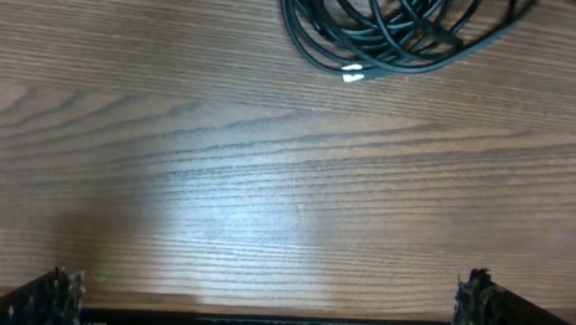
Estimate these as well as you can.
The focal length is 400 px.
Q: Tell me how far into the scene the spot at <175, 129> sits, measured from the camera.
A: 288 millimeters
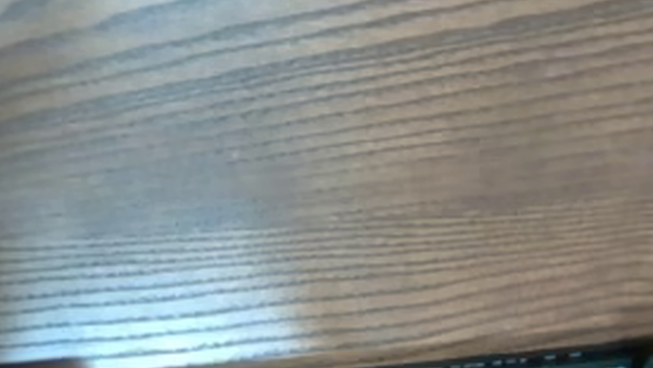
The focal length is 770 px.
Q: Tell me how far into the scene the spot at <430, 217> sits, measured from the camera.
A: 426 millimeters
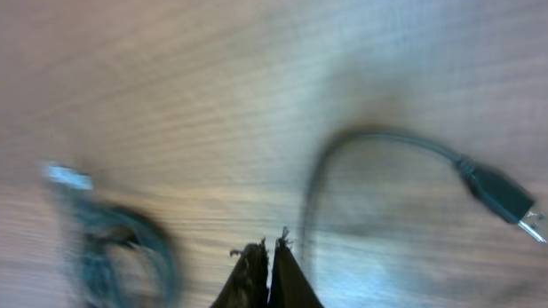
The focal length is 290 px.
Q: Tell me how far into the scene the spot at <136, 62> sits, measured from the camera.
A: 193 millimeters
